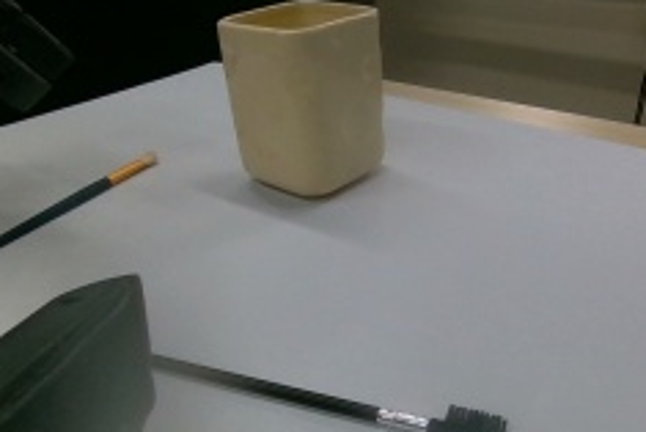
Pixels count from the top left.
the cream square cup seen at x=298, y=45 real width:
9.6 centimeters.
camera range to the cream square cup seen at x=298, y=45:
33.8 centimeters.
